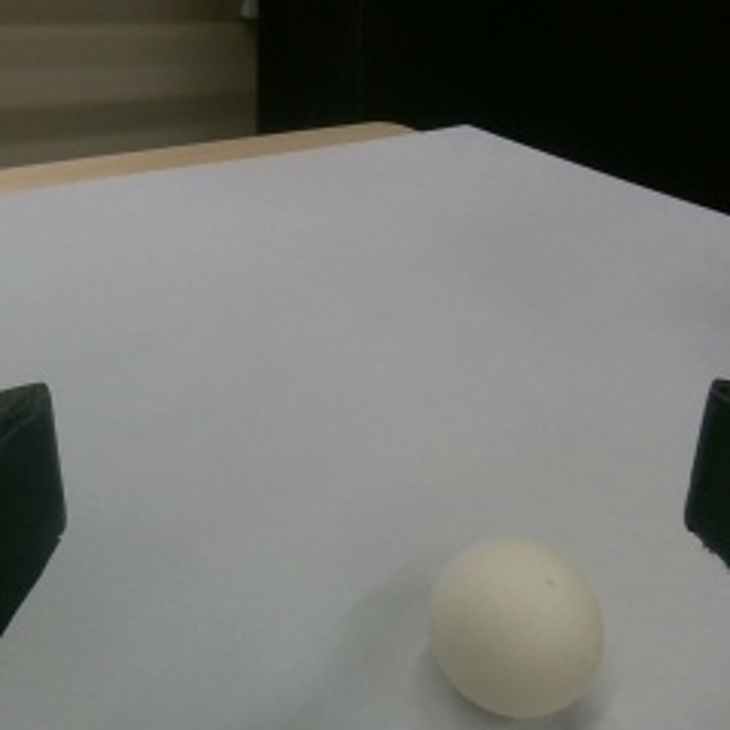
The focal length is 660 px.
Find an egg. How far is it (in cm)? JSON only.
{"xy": [512, 628], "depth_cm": 14.2}
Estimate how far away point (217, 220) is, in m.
0.39
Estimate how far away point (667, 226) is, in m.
0.46
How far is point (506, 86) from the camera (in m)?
1.07
